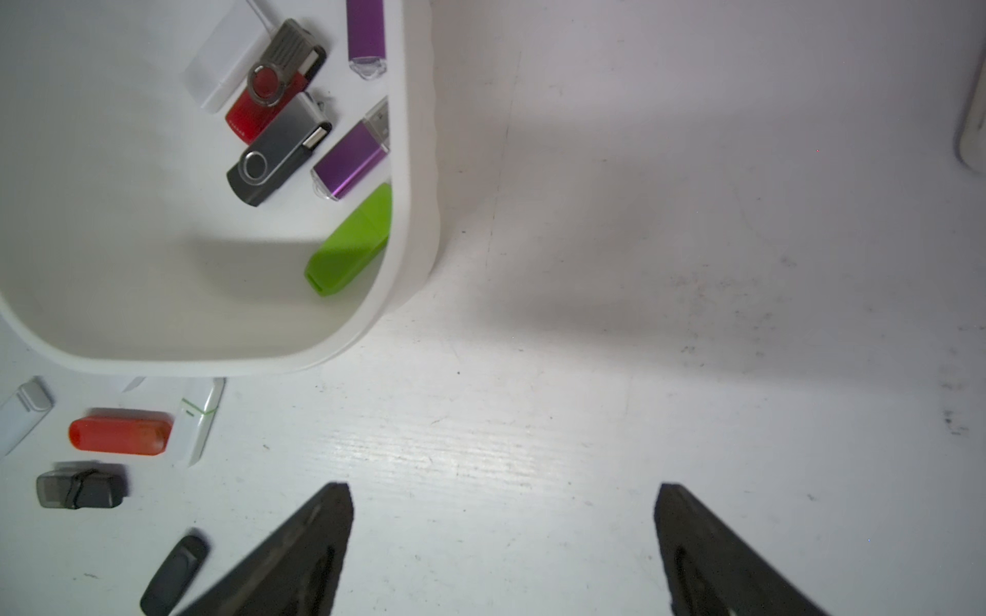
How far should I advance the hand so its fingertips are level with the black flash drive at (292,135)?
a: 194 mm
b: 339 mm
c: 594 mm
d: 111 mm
d
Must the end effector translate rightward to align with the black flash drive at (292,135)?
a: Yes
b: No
b
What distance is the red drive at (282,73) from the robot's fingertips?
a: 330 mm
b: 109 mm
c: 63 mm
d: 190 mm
d
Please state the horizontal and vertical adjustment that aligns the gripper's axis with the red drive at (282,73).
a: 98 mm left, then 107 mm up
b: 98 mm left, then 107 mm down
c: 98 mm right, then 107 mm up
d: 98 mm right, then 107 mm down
a
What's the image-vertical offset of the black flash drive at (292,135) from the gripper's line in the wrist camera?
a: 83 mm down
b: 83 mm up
b
